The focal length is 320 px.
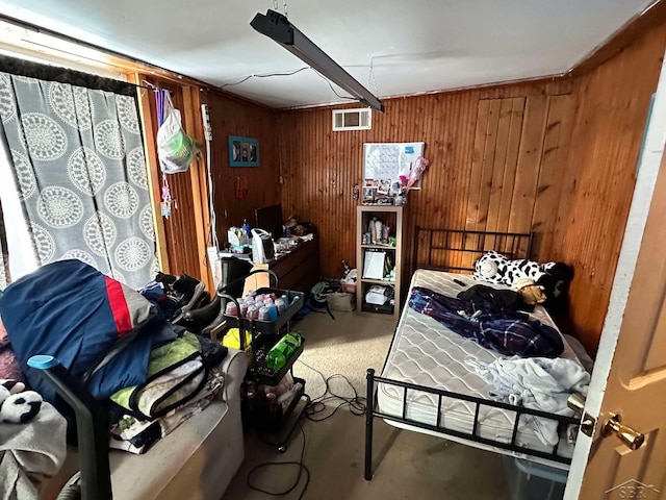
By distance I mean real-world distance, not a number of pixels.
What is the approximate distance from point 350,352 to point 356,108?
8.46 ft

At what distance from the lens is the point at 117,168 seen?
2248 millimetres

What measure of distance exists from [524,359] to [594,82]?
2.18m

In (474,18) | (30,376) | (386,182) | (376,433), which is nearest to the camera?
(30,376)

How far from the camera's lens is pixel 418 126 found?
11.1 ft

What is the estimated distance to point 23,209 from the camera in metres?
1.75

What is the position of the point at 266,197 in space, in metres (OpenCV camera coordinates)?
(-0.80, -0.64, 3.92)

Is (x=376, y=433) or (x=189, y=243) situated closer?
(x=376, y=433)

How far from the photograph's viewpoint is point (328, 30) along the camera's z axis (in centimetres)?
176

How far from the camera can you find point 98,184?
2.13 meters

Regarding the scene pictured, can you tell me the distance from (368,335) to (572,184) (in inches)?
85.7

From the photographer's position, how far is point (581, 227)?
7.86 feet

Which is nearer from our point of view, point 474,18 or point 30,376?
point 30,376

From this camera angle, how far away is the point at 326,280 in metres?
4.17

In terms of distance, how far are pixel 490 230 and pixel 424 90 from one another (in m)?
1.55

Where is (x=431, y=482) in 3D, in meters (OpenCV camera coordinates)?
(0.51, 1.20, 1.67)

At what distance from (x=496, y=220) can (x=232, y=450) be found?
3.02m

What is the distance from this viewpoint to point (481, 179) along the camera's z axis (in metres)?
3.26

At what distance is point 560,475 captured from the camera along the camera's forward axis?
138 centimetres

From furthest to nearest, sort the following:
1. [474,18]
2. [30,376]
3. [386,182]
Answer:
1. [386,182]
2. [474,18]
3. [30,376]

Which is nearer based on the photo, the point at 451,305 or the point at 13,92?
the point at 13,92

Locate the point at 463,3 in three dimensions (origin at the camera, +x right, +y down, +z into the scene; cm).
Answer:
(60, -113, 149)

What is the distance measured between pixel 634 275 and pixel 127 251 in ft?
8.93
